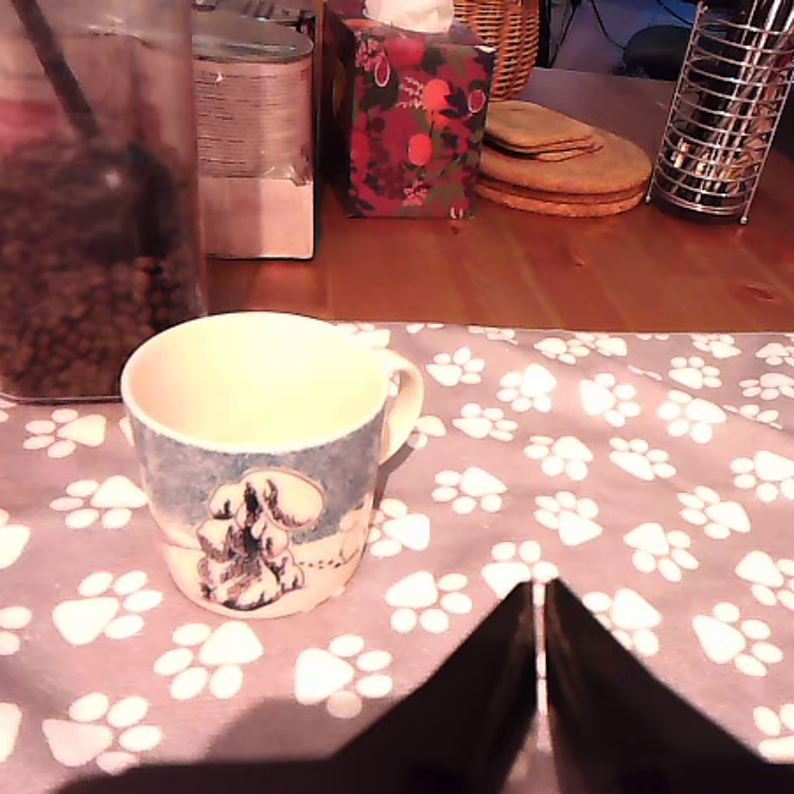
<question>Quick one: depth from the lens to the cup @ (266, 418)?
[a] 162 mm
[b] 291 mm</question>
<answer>[b]</answer>
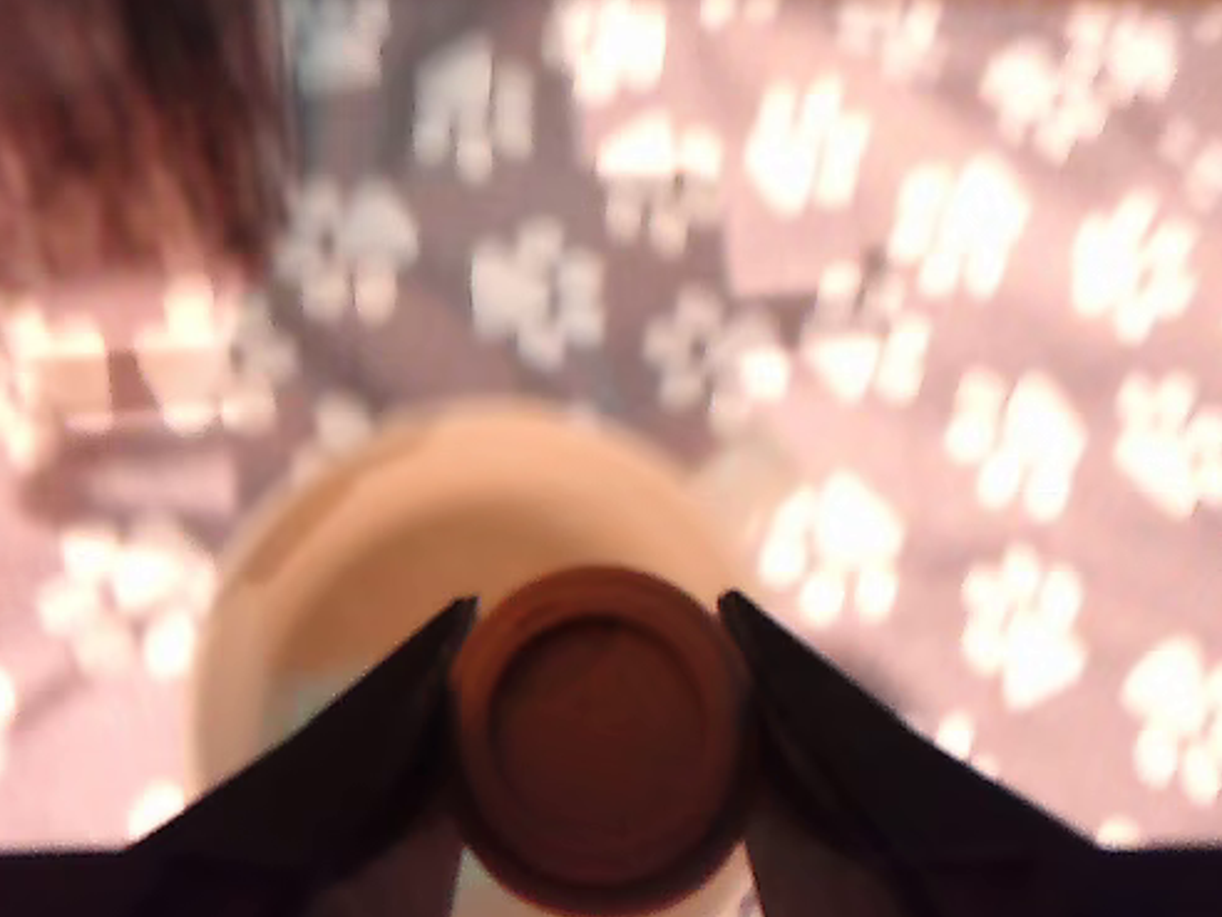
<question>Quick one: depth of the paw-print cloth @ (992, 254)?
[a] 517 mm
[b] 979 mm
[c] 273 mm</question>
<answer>[c]</answer>
